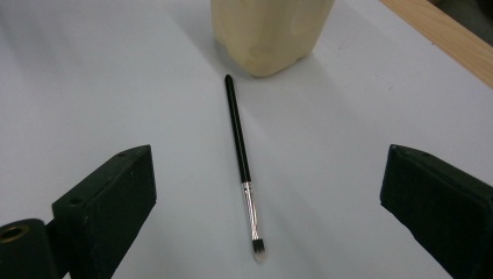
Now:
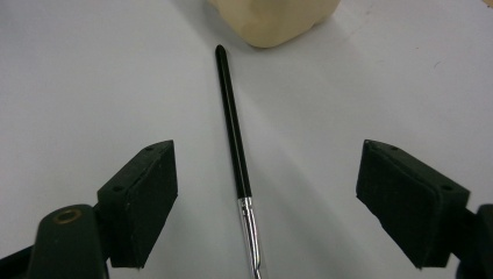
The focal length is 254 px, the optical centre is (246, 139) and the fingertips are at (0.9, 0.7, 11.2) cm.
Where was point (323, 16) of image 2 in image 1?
[305, 52]
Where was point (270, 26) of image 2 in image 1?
[265, 62]
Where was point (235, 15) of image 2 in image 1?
[238, 52]
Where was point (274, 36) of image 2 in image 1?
[269, 69]
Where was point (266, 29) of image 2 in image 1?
[262, 62]
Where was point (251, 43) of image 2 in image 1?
[252, 73]
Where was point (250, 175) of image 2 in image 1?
[250, 167]
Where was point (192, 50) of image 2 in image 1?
[207, 78]
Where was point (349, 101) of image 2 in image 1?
[326, 116]
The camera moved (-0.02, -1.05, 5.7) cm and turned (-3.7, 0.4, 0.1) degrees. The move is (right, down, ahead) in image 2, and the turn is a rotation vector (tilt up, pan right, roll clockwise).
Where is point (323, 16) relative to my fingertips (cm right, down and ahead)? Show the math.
Same point in image 1: (305, 52)
Lens distortion: small
Corrected for the turn = (305, 52) rotated by (3.7, -0.4, -0.1) degrees = (304, 33)
Parallax in x = 304 - 323 = -19 px
Pixels from centre = 304 - 246 = 58 px
Depth = (focal length · move right - pixels from centre · move ahead) / parallax = (254 · (-0.02) - 58 · 5.7) / (-19) = (-5.08 - 330.6) / (-19) = -335.68 / (-19) = 17.7 cm
Right of the camera = (x - centre x) · depth / focal length = (323 - 246) · 17.7 / 254 = 5.4 cm
Down from the camera = (y - centre y) · depth / focal length = (16 - 139) · 17.7 / 254 = -8.6 cm
From the fingertips = (right, down, depth) - fingertips = (5.4, -8.6, 17.7) - (0.9, 0.7, 11.2) = (4.5, -9.3, 6.5) cm
Between the fingers? no
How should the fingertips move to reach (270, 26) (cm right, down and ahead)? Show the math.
Same point in image 1: (265, 62)
Lens distortion: small
Corrected for the turn = (265, 62) rotated by (3.7, -0.4, -0.1) degrees = (263, 44)
Parallax in y = 44 - 26 = 18 px
Pixels from centre = 44 - 139 = -95 px
Depth = (focal length · move down - pixels from centre · move ahead) / parallax = (254 · (-1.05) - (-95) · 5.7) / 18 = (-266.7 - (-541.5)) / 18 = 274.8 / 18 = 15.3 cm
Right of the camera = (x - centre x) · depth / focal length = (270 - 246) · 15.3 / 254 = 1.4 cm
Down from the camera = (y - centre y) · depth / focal length = (26 - 139) · 15.3 / 254 = -6.8 cm
From the fingertips = (right, down, depth) - fingertips = (1.4, -6.8, 15.3) - (0.9, 0.7, 11.2) = (0.5, -7.5, 4.1) cm
Between the fingers? no
